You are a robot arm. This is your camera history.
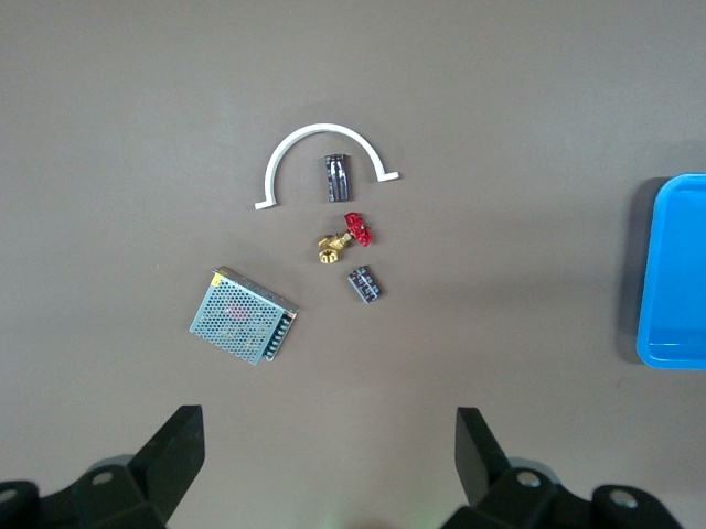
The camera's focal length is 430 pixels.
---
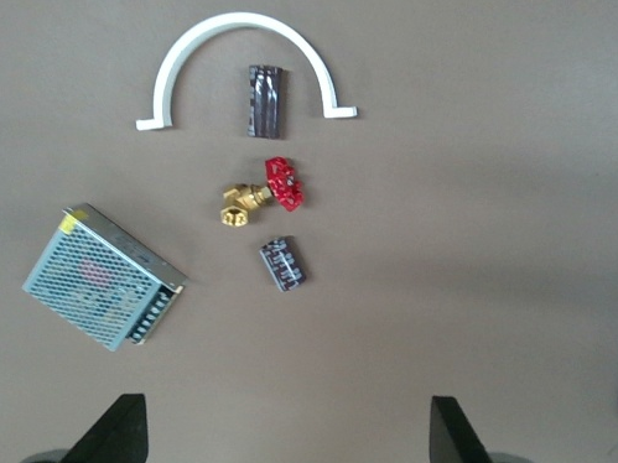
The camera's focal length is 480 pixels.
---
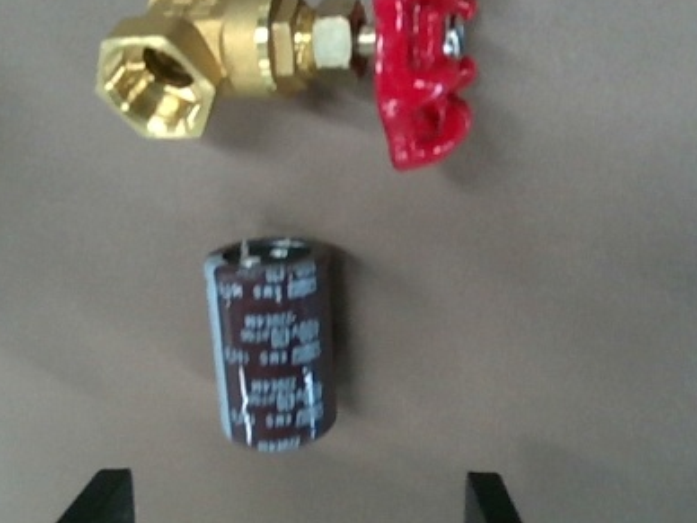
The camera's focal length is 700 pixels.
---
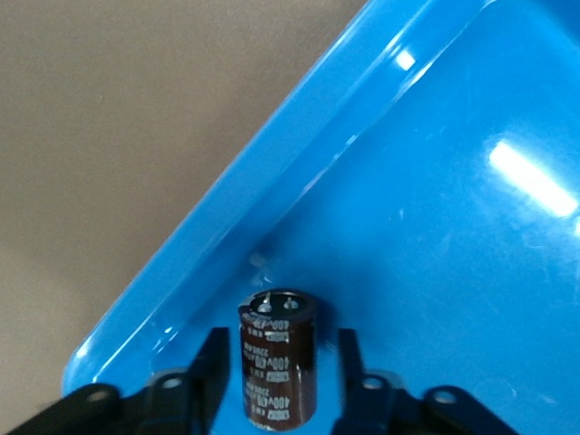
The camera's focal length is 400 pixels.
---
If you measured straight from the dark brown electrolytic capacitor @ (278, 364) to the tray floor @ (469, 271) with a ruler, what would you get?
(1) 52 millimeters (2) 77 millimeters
2
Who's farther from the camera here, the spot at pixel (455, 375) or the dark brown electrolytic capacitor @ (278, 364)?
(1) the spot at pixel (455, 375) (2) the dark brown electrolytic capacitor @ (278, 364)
1
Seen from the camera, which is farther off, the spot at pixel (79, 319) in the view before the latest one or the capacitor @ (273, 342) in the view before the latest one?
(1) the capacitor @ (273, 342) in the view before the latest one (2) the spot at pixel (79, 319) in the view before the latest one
2
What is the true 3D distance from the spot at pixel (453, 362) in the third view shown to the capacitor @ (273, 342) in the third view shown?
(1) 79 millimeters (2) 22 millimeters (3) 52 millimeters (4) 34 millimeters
3
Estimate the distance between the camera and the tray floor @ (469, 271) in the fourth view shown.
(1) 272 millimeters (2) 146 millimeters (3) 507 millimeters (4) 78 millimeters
2
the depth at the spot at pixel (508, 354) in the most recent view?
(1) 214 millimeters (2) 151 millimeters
2
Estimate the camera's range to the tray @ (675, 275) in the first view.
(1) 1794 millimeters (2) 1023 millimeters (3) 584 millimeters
3
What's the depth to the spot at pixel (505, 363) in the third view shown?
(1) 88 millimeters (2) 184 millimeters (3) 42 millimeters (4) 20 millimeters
2
